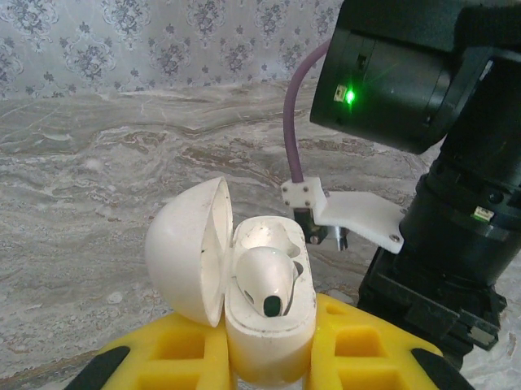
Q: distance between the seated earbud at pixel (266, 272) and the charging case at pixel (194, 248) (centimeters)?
approx 1.6 centimeters

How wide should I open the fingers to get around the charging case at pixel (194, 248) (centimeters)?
Close to 4.5 centimeters.

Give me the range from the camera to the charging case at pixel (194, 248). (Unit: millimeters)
The charging case at pixel (194, 248) sits about 67 millimeters away.

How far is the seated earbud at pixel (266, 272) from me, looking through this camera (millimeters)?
I'd say 70 millimeters.

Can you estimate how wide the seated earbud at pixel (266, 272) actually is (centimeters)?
Close to 1.3 centimeters.

